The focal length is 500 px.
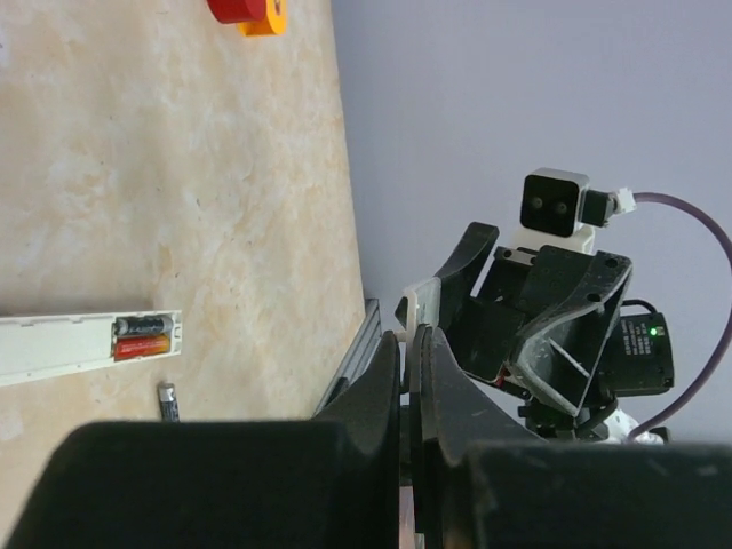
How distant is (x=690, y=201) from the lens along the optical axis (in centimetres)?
68.3

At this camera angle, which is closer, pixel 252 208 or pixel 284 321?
pixel 252 208

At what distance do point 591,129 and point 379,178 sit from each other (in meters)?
0.329

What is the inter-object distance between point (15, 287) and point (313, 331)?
0.387 m

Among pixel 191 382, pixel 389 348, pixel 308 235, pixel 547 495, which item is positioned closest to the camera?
pixel 547 495

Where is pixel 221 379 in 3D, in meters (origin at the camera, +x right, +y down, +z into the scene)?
(-0.118, 0.086, 0.422)

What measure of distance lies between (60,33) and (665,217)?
74.5cm

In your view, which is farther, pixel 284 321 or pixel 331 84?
pixel 331 84

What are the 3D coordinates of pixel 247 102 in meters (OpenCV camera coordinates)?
(-0.105, -0.155, 0.456)

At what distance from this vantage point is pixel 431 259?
0.834 m

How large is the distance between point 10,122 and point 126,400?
16.8 cm

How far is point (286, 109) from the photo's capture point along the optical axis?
0.533 meters

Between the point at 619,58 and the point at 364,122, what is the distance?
0.374 metres

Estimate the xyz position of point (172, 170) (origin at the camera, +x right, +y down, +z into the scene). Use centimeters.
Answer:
(-13.4, -7.2, 35.9)

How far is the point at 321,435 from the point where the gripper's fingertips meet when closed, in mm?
116

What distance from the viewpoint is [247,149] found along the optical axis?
457 mm

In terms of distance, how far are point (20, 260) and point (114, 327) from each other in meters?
0.054

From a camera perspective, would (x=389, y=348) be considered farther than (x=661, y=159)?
No

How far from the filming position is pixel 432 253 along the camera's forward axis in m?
0.829

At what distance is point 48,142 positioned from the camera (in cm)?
26.7

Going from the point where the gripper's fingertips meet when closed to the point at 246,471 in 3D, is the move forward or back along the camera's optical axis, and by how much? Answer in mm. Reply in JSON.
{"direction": "back", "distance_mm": 116}

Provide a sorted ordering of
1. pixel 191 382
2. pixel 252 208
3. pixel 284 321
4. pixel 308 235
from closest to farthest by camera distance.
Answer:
pixel 191 382 → pixel 252 208 → pixel 284 321 → pixel 308 235

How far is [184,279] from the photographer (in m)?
0.374

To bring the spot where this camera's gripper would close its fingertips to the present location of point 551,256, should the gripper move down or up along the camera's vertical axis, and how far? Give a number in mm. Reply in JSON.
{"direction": "up", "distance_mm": 31}

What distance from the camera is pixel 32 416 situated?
261 mm

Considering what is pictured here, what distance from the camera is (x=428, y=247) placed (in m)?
0.826

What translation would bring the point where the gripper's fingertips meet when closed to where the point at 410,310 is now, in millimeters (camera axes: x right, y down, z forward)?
(8, 0, 111)
